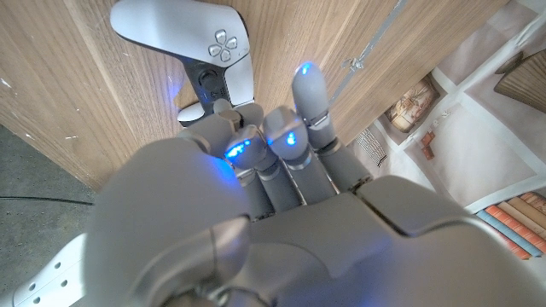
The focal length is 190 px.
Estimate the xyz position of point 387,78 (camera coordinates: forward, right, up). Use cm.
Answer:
(41.4, 25.9, 16.0)

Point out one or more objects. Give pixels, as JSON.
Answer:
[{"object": "controller", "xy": [192, 43]}, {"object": "dark joystick", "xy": [207, 81]}]

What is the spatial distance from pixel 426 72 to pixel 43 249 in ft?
3.898

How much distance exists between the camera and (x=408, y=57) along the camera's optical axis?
1.227ft

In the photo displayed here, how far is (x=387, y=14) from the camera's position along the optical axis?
26.5 centimetres

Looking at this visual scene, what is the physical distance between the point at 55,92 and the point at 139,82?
0.077m

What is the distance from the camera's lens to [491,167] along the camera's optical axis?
1.299 ft

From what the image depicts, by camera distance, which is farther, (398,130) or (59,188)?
(59,188)

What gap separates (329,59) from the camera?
29.8 cm

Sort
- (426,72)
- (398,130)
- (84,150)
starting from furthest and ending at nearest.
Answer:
(398,130) > (426,72) > (84,150)

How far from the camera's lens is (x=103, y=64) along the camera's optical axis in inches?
7.47

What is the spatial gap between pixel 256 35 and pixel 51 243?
88.0 cm

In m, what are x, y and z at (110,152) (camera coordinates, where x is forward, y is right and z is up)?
(0.296, -0.247, 0.009)

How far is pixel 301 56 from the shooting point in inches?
10.79

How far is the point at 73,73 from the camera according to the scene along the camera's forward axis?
18.8cm

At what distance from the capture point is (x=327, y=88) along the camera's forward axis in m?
0.360

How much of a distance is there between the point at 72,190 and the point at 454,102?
1161 millimetres

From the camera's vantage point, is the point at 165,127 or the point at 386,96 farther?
the point at 386,96
